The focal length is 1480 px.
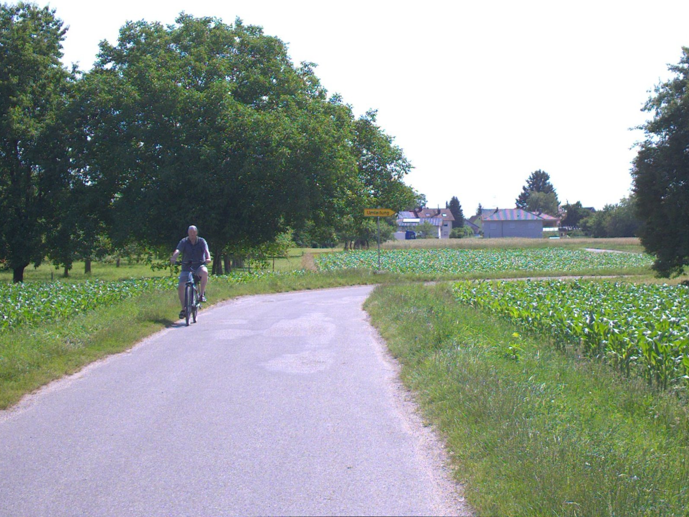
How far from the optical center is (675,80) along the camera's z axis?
5712cm

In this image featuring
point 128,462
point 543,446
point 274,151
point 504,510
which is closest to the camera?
point 504,510

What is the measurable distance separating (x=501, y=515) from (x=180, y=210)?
58148mm

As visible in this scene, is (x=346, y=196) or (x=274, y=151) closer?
(x=274, y=151)

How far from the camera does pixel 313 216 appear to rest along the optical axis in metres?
65.8

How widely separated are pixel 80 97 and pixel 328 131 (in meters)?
15.7

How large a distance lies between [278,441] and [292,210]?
54707 millimetres

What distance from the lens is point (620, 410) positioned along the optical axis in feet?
42.3

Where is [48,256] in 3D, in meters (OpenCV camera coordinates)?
(-13.63, -0.09, 68.24)

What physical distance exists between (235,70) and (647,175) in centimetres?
2010

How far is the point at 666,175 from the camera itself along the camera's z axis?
5392cm

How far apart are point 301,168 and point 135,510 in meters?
56.1

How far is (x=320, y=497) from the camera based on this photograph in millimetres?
8800

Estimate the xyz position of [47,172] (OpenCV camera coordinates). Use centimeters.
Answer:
(-1554, -444, 7732)

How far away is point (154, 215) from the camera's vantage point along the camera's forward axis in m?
65.3

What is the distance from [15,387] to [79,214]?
5348cm

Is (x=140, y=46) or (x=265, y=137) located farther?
(x=140, y=46)

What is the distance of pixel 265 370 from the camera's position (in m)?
17.2

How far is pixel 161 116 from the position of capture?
6531 centimetres

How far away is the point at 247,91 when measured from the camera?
6887cm

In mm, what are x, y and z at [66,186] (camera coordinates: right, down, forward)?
(-12733, -3269, 67617)

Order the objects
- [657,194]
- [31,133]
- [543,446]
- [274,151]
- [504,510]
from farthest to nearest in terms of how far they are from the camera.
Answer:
[31,133] → [274,151] → [657,194] → [543,446] → [504,510]

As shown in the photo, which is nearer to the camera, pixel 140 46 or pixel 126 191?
pixel 126 191
